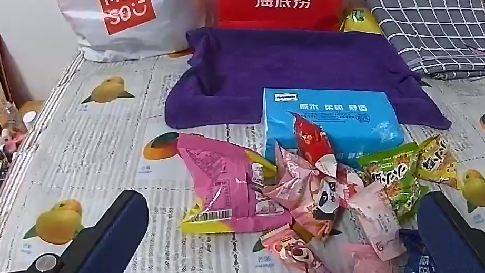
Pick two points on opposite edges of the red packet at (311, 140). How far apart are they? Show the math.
Physical size ≈ 6.1 cm
Opposite edges: (301, 116), (327, 175)
Size in the image = √((327 − 301)² + (175 − 116)²) = 64 px
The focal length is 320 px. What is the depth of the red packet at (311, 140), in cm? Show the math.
Depth = focal length × physical size ÷ size in the image = 320 × 6.1 ÷ 64 = 30.5 cm
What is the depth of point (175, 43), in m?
0.537
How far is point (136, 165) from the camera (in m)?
0.346
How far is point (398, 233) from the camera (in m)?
0.275
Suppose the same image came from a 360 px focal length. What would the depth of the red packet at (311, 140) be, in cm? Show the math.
Depth = focal length × physical size ÷ size in the image = 360 × 6.1 ÷ 64 = 34.3 cm
